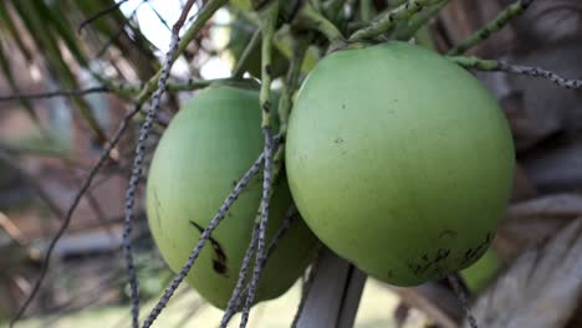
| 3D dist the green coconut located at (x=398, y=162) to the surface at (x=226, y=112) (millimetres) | 230 |
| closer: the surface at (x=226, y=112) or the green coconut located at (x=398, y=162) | green coconut located at (x=398, y=162) |
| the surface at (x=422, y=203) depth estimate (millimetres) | 938 |
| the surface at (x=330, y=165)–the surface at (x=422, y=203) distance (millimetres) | 83 |
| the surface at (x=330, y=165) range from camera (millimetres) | 947 |
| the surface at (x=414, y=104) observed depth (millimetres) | 935 |
